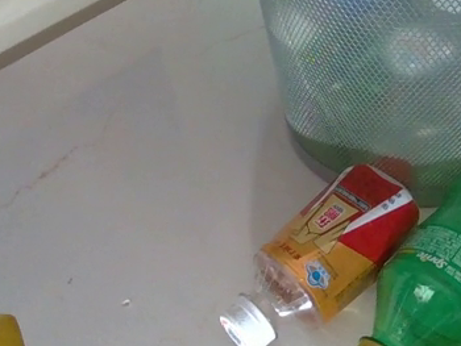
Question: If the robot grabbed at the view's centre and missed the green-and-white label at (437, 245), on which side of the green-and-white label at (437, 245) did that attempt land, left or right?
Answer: left

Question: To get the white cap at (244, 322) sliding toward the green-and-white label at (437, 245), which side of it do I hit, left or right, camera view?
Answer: left

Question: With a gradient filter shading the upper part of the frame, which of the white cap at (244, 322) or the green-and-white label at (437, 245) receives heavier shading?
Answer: the green-and-white label

